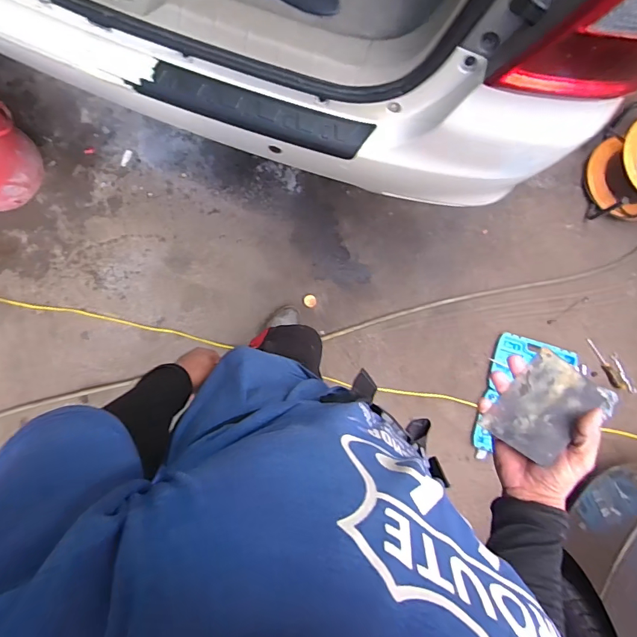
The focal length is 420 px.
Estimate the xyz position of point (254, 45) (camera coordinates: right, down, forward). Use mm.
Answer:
(-104, -443, 683)

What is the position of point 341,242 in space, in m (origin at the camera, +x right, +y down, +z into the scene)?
(0.077, -0.258, 1.428)

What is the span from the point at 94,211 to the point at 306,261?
2.329 ft

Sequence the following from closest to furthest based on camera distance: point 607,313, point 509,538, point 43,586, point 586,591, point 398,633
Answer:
1. point 43,586
2. point 398,633
3. point 509,538
4. point 586,591
5. point 607,313

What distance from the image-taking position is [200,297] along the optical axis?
1.394m

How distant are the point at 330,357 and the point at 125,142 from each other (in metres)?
0.986

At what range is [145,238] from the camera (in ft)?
4.558

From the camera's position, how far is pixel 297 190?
1.410 metres

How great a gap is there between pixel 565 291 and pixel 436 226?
1.734ft

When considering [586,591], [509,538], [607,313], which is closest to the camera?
[509,538]

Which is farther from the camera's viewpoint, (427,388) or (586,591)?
(427,388)

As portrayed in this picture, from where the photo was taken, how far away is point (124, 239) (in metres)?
1.386

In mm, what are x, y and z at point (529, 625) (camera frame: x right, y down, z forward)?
(107, 155, 214)

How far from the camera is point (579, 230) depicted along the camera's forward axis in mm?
1492

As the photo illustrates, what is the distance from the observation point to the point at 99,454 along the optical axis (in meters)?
0.248

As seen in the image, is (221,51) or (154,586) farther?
(221,51)

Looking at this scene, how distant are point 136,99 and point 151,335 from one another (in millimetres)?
754

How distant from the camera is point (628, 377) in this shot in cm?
152.6

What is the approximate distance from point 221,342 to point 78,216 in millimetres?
619

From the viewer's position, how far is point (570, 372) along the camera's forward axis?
475 millimetres

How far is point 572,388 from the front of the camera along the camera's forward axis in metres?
0.469

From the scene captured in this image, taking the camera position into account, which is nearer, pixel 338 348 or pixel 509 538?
pixel 509 538

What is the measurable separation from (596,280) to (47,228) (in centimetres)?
189.8
